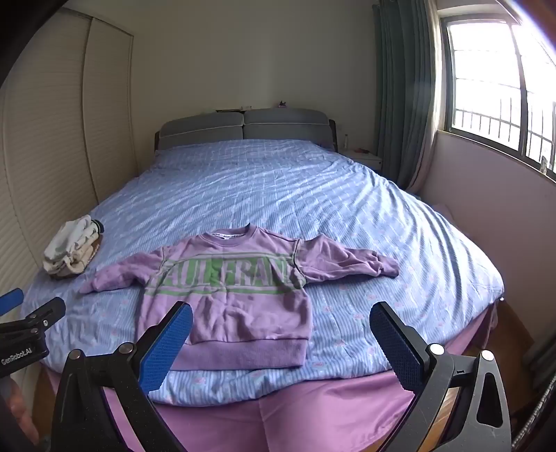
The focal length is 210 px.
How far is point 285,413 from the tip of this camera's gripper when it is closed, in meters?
0.238

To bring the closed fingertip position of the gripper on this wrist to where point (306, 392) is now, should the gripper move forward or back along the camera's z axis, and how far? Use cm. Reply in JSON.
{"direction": "forward", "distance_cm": 13.1}

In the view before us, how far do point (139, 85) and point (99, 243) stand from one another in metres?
2.328

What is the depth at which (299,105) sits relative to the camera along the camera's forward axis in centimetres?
207.4

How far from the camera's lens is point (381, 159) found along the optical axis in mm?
2170

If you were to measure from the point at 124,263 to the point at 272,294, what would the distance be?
432 mm

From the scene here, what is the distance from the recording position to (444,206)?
1389mm

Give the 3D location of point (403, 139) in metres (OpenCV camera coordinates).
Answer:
(1.216, -0.988, 1.701)

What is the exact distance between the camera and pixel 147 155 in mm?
2090

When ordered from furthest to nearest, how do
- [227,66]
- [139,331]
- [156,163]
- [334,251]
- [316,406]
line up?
[227,66] > [156,163] > [334,251] > [139,331] > [316,406]

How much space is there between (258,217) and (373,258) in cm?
37.9

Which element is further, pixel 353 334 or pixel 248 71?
pixel 248 71

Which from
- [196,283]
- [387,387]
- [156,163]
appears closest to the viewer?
[387,387]

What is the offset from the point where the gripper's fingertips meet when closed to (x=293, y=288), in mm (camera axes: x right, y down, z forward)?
(24, 66, 311)

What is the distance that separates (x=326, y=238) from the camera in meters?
0.561

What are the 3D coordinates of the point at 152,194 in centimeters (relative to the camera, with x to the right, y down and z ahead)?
(-63.6, -22.3, 91.1)

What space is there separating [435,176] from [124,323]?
7.072ft

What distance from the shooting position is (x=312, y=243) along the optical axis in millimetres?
553

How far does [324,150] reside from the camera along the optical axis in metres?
1.792

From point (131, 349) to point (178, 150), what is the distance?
2.035 m

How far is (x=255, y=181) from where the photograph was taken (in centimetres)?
99.4

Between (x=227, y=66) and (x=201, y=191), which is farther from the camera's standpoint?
(x=227, y=66)

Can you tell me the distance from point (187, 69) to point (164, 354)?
8.874 feet

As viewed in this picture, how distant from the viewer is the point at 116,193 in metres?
1.007

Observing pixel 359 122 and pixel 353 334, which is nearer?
pixel 353 334

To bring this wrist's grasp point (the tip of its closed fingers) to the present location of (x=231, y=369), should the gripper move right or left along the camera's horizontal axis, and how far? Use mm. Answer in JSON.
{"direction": "left", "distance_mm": 86}

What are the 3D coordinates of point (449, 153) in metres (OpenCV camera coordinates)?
(1.367, -0.696, 1.229)
